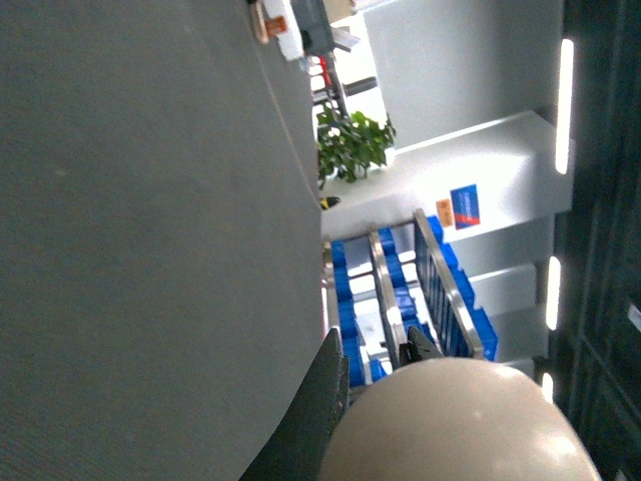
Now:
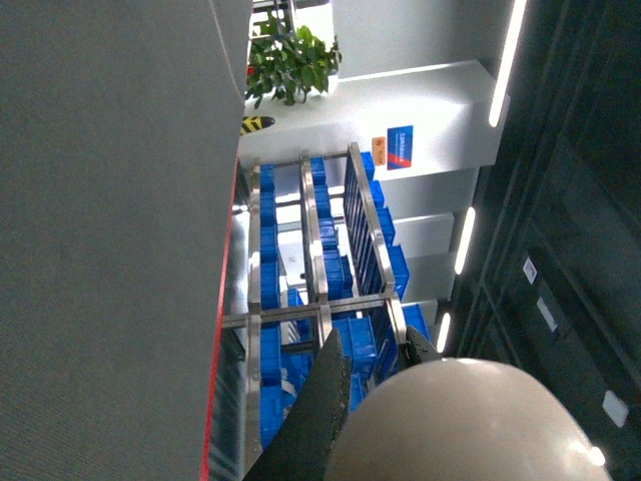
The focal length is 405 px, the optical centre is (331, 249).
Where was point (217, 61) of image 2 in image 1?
[294, 179]
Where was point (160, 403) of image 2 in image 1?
out of view
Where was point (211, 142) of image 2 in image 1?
[297, 255]
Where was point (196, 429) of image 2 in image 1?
out of view
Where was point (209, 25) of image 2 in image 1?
[285, 151]
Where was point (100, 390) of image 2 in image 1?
out of view
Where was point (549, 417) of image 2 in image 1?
on the gripper
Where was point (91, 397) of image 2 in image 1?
out of view
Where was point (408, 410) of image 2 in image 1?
on the gripper
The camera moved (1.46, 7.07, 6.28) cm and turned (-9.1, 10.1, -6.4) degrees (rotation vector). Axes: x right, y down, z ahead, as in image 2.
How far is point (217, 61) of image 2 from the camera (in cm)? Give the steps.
In image 1: (294, 179)
Lens distortion: small
With the camera's turn undone = (294, 179) rotated by (9.1, -10.1, 6.4) degrees = (229, 99)
Parallax in y = 99 - 61 = 38 px
Pixels from centre = 99 - 249 = -150 px
Depth = (focal length · move down - pixels from centre · move ahead) / parallax = (405 · 7.07 - (-150) · 6.28) / 38 = (2863.35 - (-942)) / 38 = 3805.35 / 38 = 100.1 cm
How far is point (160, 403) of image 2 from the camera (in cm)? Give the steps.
In image 1: out of view, so can't triangulate
Estimated depth ≈ 44.0 cm
